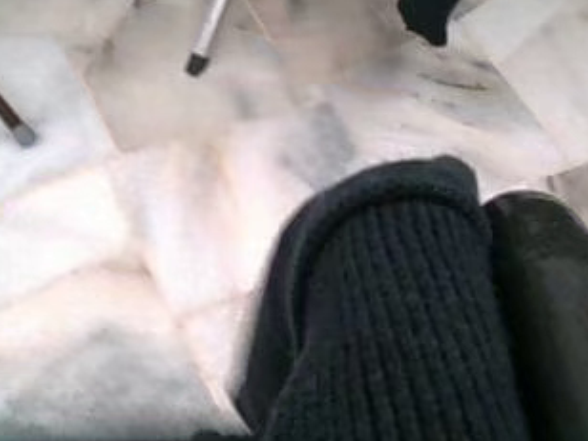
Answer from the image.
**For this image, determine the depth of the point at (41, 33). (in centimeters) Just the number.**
124.4

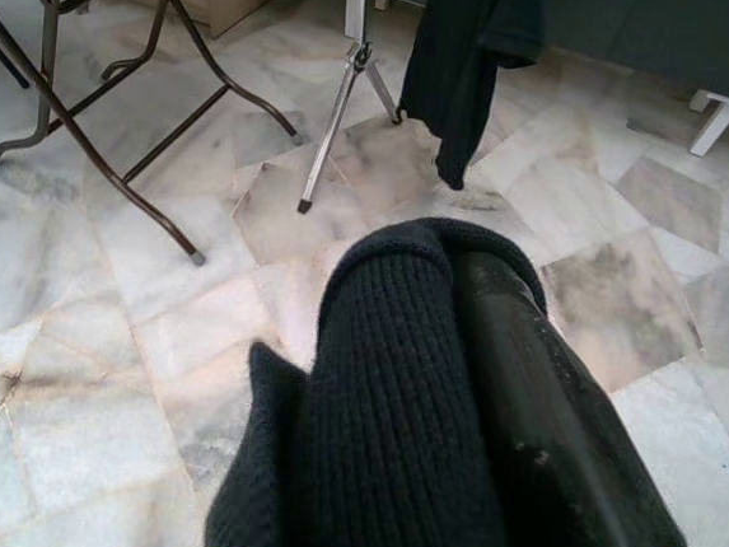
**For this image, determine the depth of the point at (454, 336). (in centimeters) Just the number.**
6.7

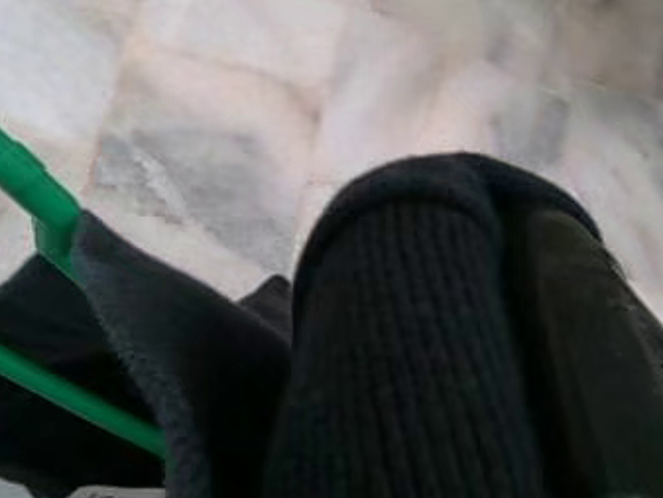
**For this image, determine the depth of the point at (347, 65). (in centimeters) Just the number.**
106.8

